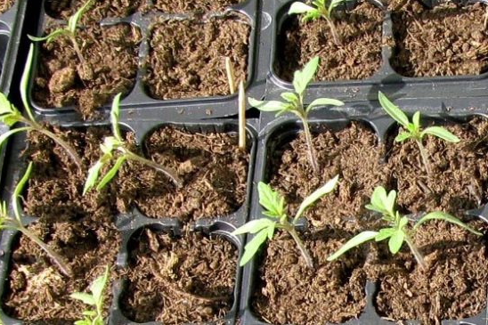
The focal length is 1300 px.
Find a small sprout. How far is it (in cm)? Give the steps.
Position in the image: (396, 227)
Edges: (329, 257), (480, 232)
Apparent size = sqrt((480 - 329)**2 + (257 - 232)**2) = 153 px
True size ~ 5.8 cm
Depth = focal length * true size / apparent size = 1300 * 5.8 / 153 = 49.3 cm
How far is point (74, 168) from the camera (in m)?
0.580
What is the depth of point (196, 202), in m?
0.549
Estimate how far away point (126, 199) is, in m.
0.559
